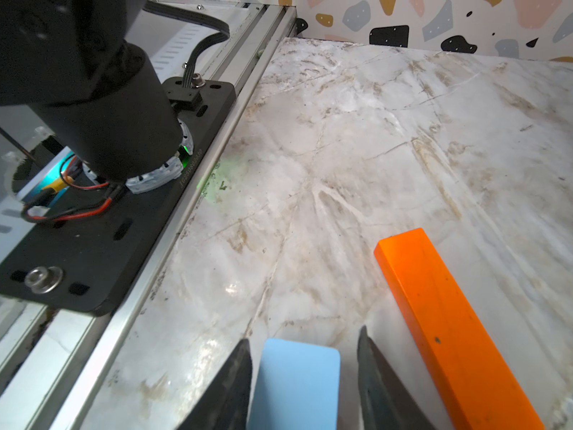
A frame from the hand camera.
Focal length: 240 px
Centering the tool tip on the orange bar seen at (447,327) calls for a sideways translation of 6 cm to the right.
